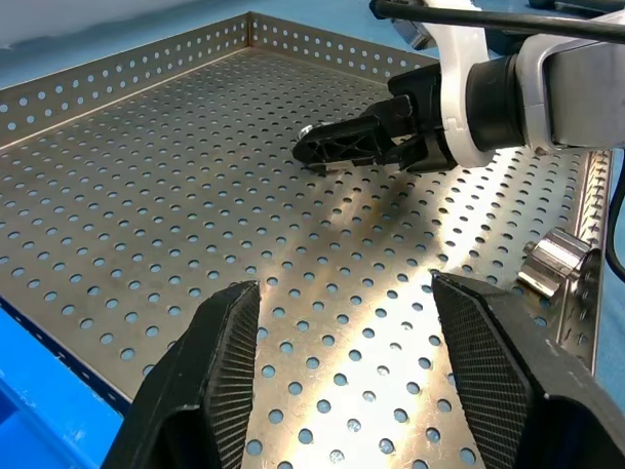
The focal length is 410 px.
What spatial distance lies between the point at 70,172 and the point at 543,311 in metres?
0.350

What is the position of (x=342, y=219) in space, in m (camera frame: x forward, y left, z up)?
(0.293, -0.021, 0.011)

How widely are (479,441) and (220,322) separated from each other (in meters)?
0.057

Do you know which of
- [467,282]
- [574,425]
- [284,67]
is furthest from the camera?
[284,67]

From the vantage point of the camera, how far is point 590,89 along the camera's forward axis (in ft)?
0.618

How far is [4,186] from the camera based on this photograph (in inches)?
11.55

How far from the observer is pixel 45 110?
1.137 ft

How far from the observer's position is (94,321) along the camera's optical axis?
0.220 metres

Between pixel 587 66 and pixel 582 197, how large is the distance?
172 millimetres

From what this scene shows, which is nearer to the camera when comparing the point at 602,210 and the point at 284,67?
the point at 602,210

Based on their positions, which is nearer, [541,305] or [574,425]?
[574,425]

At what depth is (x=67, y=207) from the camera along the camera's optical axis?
282 mm

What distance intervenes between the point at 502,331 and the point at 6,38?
2.123ft

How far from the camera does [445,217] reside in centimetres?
30.0

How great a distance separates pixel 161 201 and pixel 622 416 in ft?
0.946

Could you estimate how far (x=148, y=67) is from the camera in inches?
16.62

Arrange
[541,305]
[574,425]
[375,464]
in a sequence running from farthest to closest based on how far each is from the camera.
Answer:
[541,305]
[375,464]
[574,425]

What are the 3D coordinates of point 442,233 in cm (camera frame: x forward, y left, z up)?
(28.7, -9.2, 0.0)

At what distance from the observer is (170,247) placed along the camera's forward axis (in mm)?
262

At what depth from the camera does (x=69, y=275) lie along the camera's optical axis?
241 millimetres

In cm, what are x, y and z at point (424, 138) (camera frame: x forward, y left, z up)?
(25.9, -7.1, 6.2)

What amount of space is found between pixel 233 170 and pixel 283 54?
0.260 meters

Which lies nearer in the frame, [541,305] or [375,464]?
[375,464]
